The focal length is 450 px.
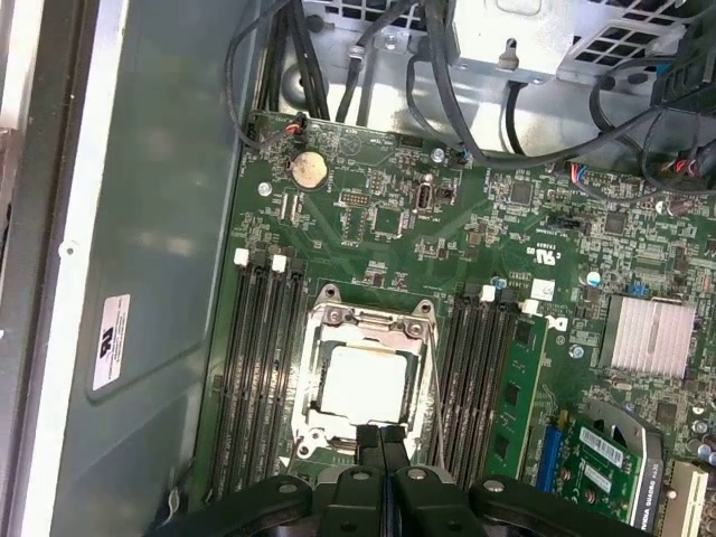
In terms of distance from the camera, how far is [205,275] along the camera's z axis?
23.2 centimetres

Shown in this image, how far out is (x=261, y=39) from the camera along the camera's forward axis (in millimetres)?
255

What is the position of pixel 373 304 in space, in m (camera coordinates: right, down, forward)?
(0.010, 0.018, 0.256)

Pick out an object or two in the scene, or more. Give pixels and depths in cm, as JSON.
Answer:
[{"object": "silvery cpu cover", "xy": [369, 322], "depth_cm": 25.1}, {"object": "case wall", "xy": [147, 224], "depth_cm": 15.5}]

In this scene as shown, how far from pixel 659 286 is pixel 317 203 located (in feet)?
0.679

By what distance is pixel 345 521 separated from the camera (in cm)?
9.2

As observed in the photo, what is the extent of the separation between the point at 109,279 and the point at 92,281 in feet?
0.095

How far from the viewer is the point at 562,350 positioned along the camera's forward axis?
0.851 feet

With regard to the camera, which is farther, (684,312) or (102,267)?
(684,312)

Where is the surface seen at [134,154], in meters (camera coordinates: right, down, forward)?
(-0.069, -0.037, 0.137)

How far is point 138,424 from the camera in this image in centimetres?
17.9

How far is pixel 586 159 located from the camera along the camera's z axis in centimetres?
26.7

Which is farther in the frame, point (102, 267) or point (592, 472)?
point (592, 472)

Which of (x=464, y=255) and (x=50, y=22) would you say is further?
(x=464, y=255)

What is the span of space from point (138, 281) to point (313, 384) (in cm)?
12.6

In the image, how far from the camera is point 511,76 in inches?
7.14

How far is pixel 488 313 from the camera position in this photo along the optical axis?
253 millimetres

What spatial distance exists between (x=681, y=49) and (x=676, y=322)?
0.144 meters
